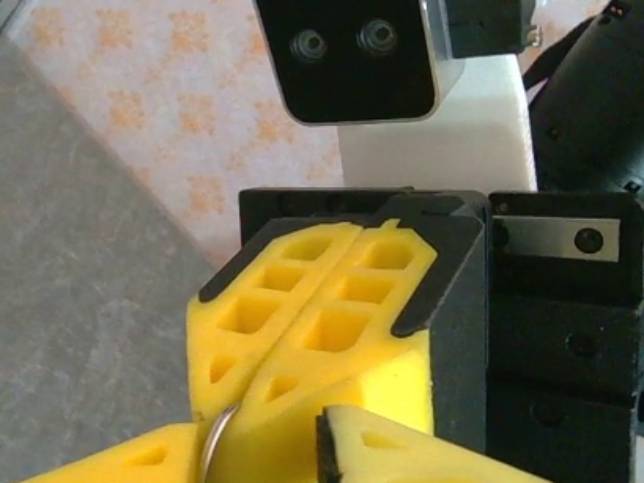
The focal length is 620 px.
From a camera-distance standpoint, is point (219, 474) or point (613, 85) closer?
point (219, 474)

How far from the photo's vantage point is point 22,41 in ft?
2.38

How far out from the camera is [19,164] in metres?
0.56

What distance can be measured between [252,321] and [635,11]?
0.16 m

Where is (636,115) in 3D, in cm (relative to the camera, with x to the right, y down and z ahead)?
(9.3, -3.8, 19.3)

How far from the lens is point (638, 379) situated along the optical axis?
141 millimetres

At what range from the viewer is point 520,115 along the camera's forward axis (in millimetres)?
155

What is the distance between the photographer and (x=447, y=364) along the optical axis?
4.38 inches

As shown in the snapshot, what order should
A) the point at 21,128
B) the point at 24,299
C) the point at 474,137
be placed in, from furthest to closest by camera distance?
the point at 21,128, the point at 24,299, the point at 474,137

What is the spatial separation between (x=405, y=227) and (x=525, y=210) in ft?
0.12

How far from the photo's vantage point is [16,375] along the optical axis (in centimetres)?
42.0

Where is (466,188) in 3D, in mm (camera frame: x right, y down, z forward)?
(38, -14, 168)

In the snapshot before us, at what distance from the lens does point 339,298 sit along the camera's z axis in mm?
118

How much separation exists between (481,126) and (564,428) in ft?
0.24

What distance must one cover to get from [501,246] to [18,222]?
0.47m

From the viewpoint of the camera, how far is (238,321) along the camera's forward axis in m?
0.12

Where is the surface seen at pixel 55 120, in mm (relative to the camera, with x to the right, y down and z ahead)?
(-295, -135, 655)

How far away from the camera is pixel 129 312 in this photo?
0.55 metres

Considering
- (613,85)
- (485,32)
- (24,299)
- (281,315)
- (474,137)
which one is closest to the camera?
(281,315)

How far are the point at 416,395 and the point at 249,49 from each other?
618 mm

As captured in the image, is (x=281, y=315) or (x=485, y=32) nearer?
(x=281, y=315)

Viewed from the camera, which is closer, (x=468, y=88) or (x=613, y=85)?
(x=468, y=88)

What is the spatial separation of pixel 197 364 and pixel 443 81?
0.275 ft
